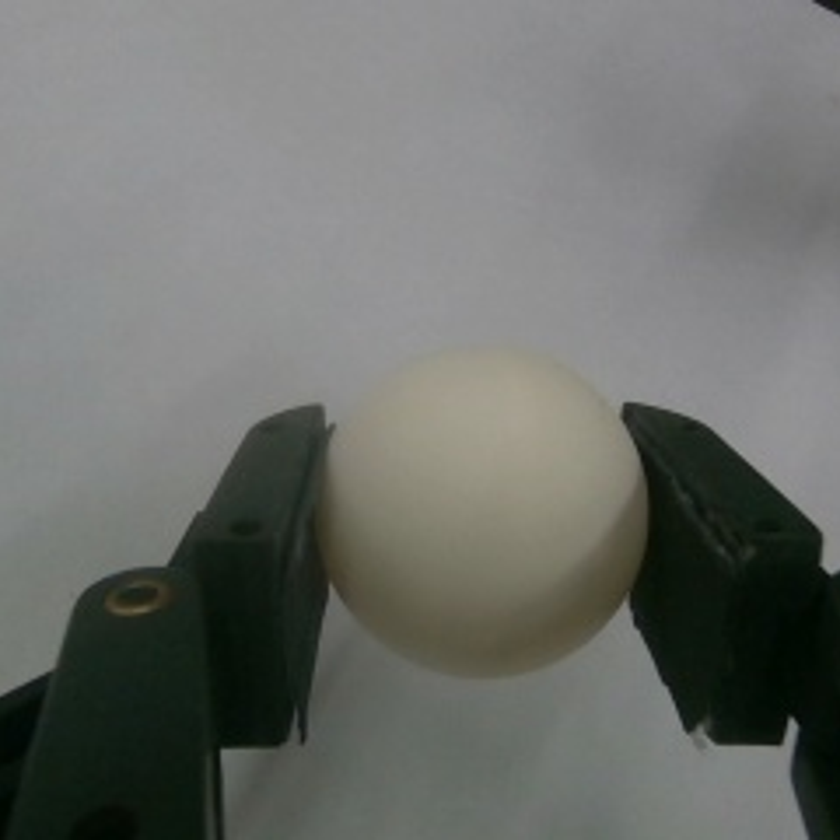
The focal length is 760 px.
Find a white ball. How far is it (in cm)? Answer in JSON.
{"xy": [484, 481], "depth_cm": 7.1}
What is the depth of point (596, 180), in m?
0.240
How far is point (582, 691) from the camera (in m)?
0.147
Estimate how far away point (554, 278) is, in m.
0.210
